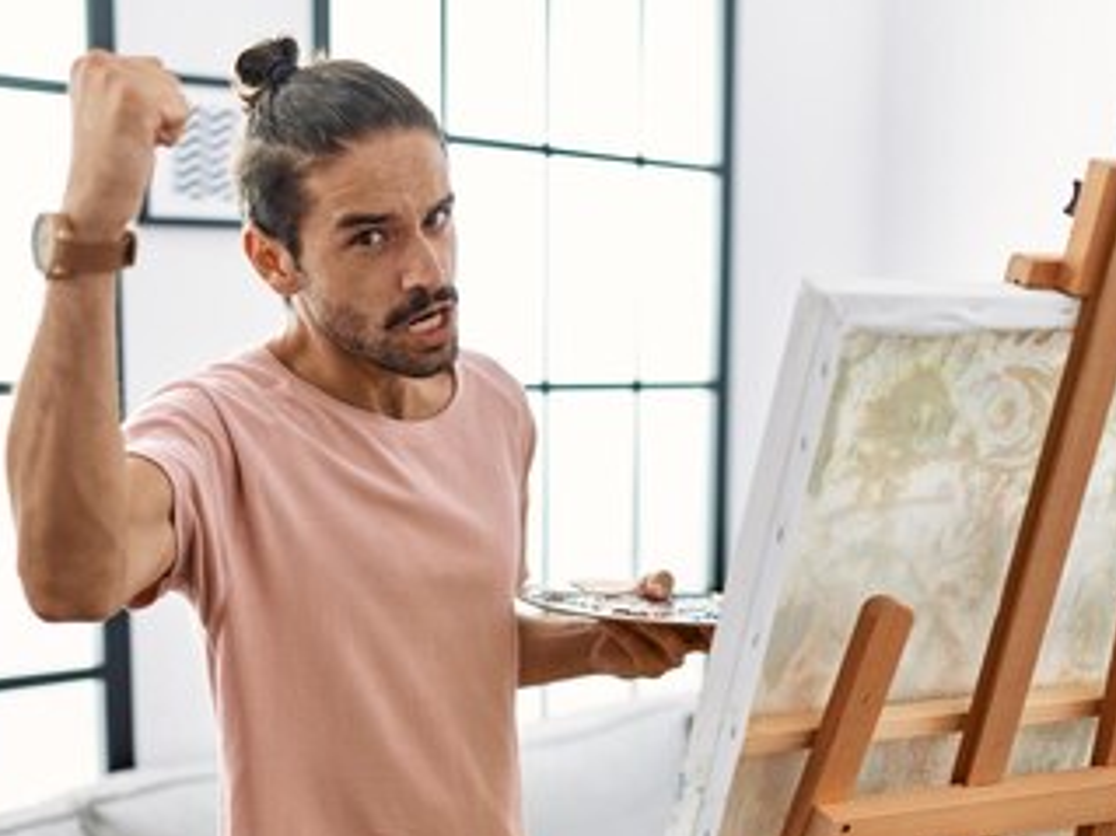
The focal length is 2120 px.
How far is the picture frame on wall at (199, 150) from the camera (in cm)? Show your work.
Opposite edges: (192, 85), (192, 224)
Real size ≈ 20.8 cm
Size in the image = 224 - 85 = 139 px
Depth = focal length × real size / size in the image = 2120 × 20.8 / 139 = 317.2 cm
